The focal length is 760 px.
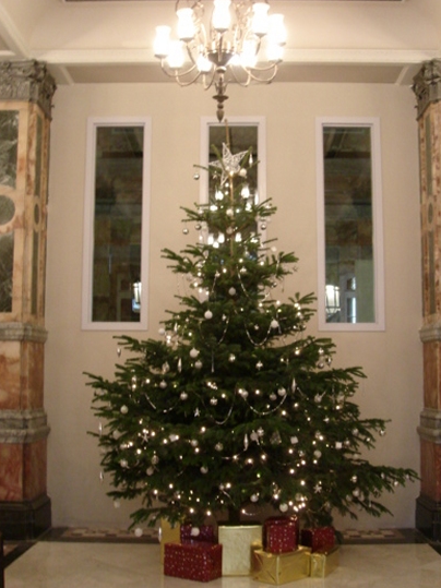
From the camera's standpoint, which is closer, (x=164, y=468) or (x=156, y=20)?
(x=164, y=468)

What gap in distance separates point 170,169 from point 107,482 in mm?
3021

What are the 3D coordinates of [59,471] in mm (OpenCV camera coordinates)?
(-1491, 1649, 7032)

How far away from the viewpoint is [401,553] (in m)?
5.92

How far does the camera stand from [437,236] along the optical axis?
6.69 m

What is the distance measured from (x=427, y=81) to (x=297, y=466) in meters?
3.72

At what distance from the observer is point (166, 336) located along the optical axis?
588 cm

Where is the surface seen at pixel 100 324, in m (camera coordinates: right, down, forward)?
(-1.12, 0.29, 7.17)

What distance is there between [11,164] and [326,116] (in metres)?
3.01

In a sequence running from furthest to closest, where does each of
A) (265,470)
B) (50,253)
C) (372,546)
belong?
(50,253) → (372,546) → (265,470)

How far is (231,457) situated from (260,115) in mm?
3585

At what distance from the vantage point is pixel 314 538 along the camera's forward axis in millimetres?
5553

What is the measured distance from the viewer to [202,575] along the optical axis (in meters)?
5.17

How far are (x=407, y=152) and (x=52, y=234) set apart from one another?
3510 mm

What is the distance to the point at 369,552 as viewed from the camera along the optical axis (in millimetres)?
5970

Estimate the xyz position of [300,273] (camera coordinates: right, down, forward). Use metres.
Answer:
(0.76, -0.20, 7.17)

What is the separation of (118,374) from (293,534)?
1705 millimetres

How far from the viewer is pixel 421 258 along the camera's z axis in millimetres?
7139

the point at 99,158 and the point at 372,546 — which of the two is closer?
the point at 372,546

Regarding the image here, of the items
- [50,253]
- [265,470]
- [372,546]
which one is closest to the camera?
[265,470]

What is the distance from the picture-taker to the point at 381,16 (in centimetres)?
694

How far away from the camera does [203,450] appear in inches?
209

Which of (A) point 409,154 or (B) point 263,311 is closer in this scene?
(B) point 263,311
